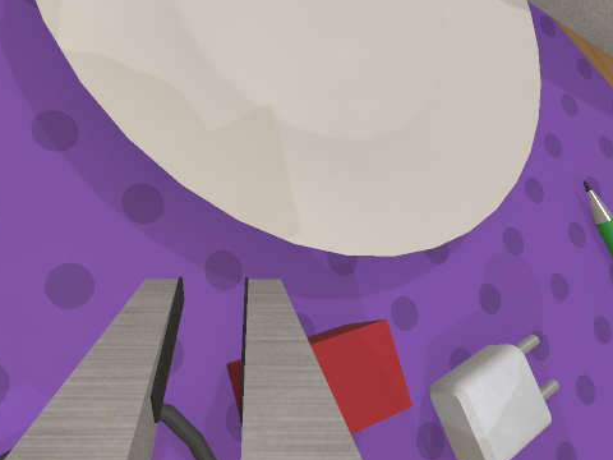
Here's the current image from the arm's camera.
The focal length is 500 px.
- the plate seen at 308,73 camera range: 19cm
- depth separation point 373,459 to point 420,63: 5cm
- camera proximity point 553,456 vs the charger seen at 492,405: the charger seen at 492,405
